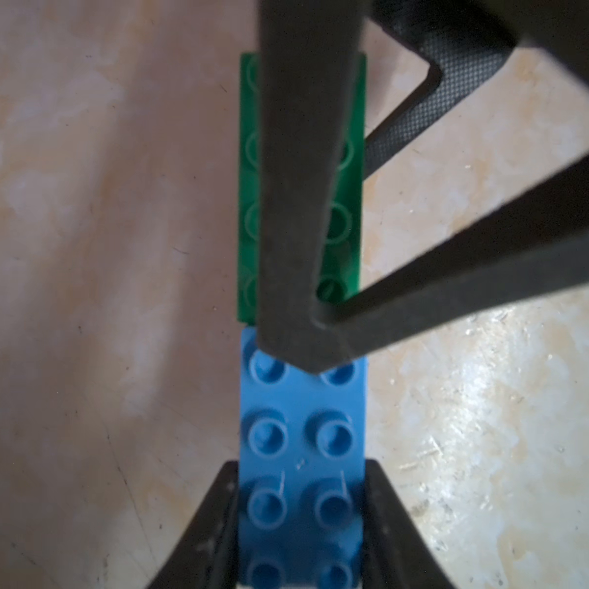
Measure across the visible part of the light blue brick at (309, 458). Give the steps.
True span: about 2.8 cm
Opposite edges: (239, 458), (364, 459)
Span in the image = sqrt((364 - 239)^2 + (459 - 458)^2) = 125 px
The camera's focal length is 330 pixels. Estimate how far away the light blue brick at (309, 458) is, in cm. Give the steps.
Distance from the camera = focal length * true span / span in the image = 330 * 2.8 / 125 = 7.4 cm
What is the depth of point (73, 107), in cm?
17.4
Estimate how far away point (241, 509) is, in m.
0.074
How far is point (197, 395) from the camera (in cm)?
16.3
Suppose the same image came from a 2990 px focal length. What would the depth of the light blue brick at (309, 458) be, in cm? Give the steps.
Distance from the camera = focal length * true span / span in the image = 2990 * 2.8 / 125 = 67.0 cm
